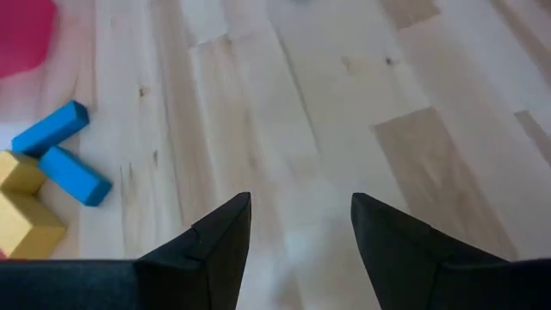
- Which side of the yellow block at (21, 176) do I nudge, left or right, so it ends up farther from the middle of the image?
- right
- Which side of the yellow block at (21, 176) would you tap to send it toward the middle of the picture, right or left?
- left
